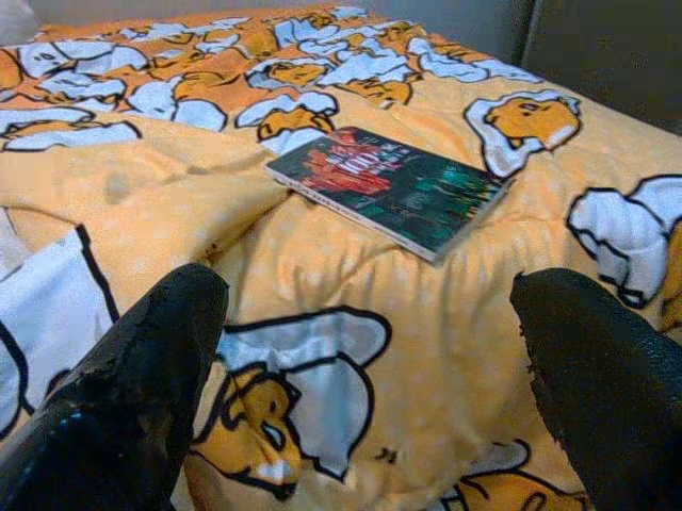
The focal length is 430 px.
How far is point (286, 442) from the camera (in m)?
0.313
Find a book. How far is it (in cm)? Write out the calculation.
Pixel: (389, 187)
Endpoints: (281, 156), (470, 220)
Size in the image = sqrt((470 - 281)**2 + (220 - 156)**2) = 200 px
Real size ~ 19.6 cm
Depth = focal length * real size / size in the image = 430 * 19.6 / 200 = 42.1 cm
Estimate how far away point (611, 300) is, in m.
0.078
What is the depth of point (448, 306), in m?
0.342
